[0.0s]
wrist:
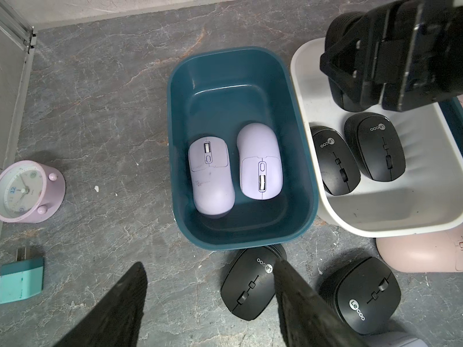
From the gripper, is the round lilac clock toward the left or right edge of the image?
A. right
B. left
B.
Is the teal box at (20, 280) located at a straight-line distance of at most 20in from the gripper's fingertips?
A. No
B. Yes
B.
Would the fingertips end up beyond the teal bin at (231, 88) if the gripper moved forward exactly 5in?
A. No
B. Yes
A.
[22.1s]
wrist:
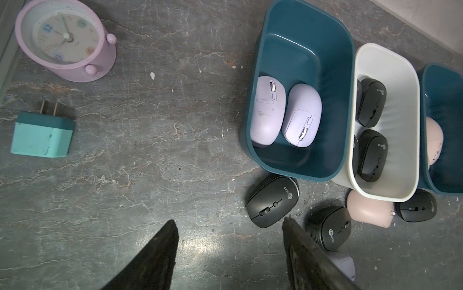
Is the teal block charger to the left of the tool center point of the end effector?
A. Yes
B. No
A.
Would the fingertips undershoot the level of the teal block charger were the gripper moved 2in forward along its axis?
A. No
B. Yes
B.
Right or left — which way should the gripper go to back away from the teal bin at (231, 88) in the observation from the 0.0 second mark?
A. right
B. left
B.
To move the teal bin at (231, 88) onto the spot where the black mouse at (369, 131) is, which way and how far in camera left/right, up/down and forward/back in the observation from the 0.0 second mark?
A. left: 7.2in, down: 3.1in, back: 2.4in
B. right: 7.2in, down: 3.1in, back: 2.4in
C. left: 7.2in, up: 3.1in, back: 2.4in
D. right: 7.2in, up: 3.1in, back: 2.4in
B.
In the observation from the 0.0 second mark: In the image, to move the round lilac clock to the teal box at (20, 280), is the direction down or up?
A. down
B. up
A.
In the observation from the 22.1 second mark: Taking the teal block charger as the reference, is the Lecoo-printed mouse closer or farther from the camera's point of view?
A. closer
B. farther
B.
